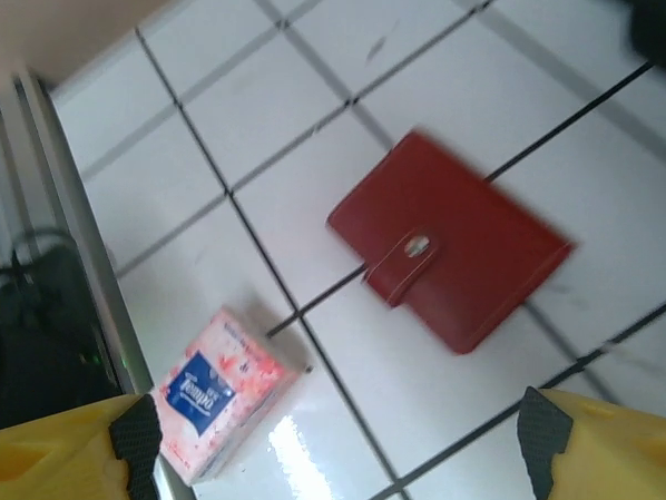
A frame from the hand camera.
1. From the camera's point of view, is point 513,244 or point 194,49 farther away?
Point 194,49
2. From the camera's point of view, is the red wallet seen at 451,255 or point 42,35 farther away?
Point 42,35
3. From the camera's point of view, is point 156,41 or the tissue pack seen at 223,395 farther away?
Point 156,41
